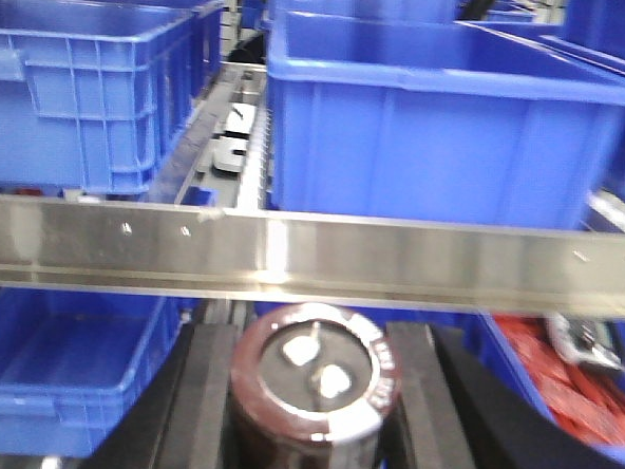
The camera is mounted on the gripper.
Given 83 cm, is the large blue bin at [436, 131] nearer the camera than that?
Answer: yes
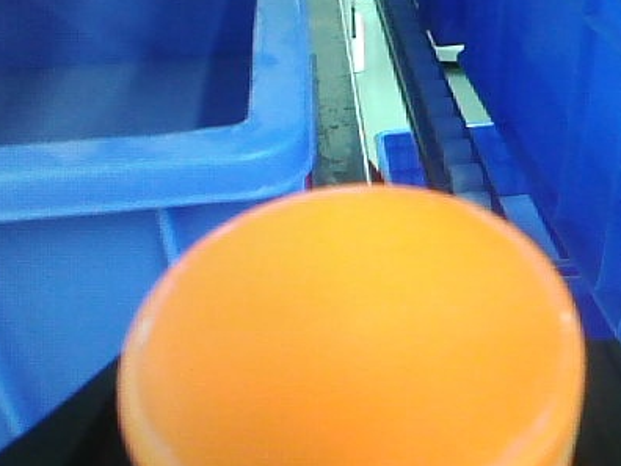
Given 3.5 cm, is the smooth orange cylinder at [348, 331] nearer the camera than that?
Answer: no
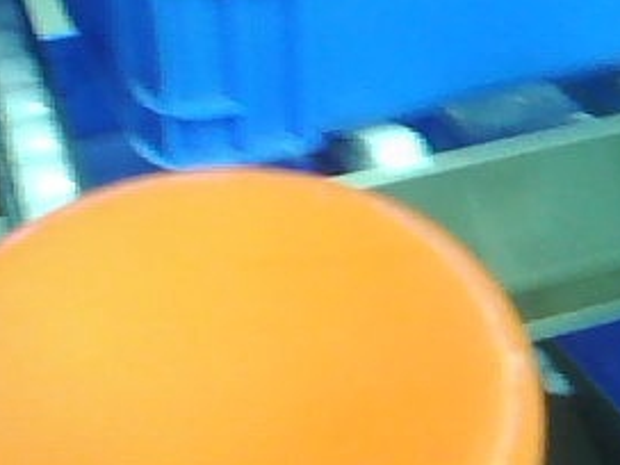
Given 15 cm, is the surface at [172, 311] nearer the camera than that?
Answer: yes
